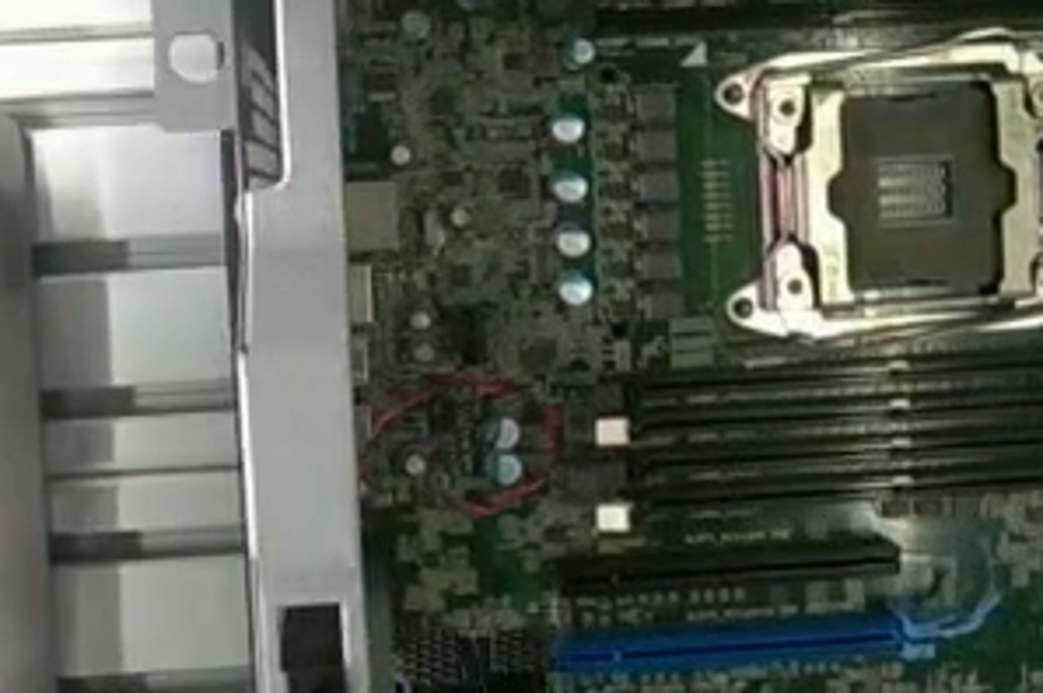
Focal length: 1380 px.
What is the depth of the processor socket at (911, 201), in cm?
36.0
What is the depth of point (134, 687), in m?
0.38
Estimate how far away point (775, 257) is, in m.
0.36
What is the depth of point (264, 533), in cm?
21.0
